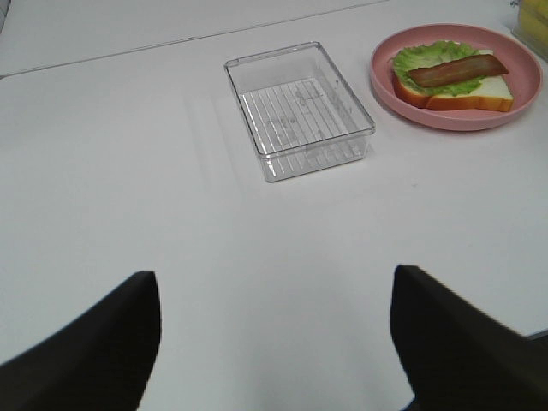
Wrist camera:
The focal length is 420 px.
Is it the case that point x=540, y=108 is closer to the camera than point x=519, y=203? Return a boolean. False
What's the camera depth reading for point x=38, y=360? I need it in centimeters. 7.5 cm
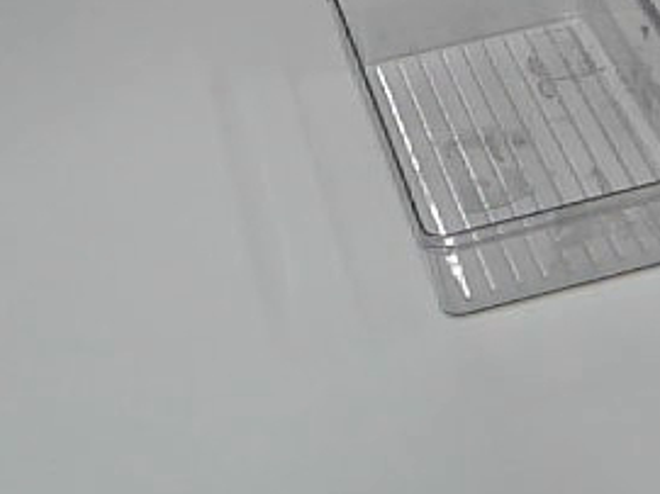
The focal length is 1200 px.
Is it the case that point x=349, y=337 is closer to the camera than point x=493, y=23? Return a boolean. True
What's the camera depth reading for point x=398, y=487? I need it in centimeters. 42.1 cm
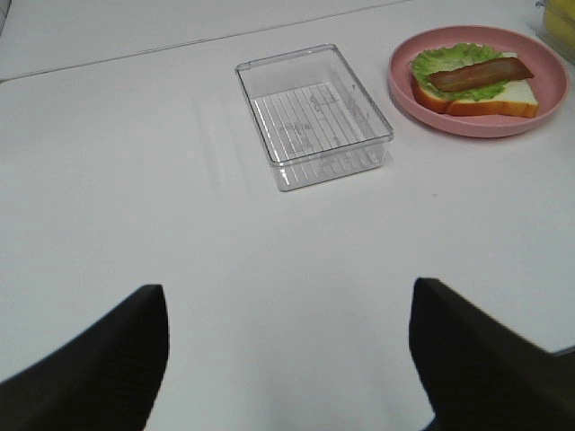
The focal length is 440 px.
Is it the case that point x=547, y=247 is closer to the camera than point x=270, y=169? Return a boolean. True
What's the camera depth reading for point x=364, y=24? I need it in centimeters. 69.2 cm
